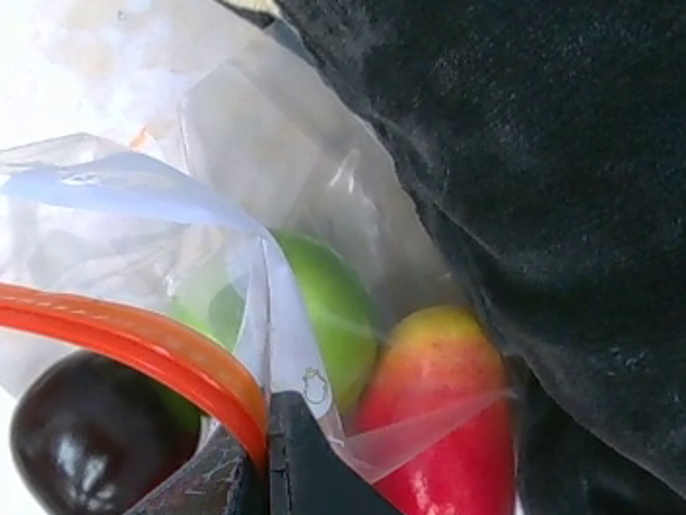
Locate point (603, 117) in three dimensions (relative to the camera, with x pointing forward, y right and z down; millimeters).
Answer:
(164, 54, -29)

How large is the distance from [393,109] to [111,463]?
14.0 centimetres

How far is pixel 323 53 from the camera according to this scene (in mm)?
257

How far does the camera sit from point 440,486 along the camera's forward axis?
264 millimetres

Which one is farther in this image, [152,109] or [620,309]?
[152,109]

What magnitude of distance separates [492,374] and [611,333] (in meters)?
0.093

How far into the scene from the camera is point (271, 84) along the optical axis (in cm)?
32.6

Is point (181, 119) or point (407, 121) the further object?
point (181, 119)

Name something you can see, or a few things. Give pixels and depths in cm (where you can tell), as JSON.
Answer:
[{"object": "dark fruit", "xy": [98, 438], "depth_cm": 23.6}, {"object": "red-yellow fruit", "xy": [447, 418], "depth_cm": 27.0}, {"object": "zip-top bag", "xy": [59, 243]}, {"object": "orange zipper", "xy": [20, 306]}, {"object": "pale green fruit", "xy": [331, 311]}, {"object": "black cushion", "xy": [545, 117], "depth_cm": 17.4}]

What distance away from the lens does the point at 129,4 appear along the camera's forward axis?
32.8 centimetres

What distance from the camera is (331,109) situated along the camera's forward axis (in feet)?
1.067

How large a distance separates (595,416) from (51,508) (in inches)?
6.84

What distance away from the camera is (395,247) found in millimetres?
324

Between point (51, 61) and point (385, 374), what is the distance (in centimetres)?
19.9

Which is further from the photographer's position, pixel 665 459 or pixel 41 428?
pixel 41 428

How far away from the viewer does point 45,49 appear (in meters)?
0.329

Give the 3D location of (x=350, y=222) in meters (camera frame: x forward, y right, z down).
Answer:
(0.325, 0.003, -0.014)

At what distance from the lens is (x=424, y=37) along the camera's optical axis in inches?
7.43
